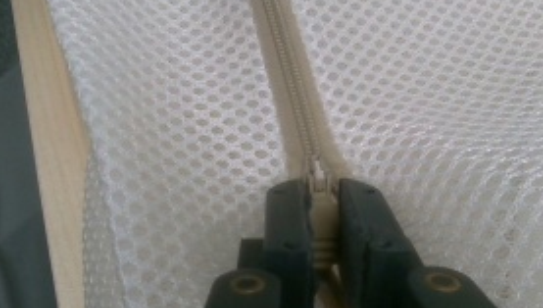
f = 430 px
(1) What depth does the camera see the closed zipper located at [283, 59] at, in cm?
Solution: 11.8 centimetres
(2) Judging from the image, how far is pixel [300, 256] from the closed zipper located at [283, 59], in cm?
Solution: 6.3 centimetres
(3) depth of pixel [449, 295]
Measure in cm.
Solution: 6.2 centimetres
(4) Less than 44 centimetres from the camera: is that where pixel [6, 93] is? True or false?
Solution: true
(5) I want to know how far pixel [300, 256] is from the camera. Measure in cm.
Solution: 7.2 centimetres
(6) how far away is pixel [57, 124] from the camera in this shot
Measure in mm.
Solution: 153 millimetres
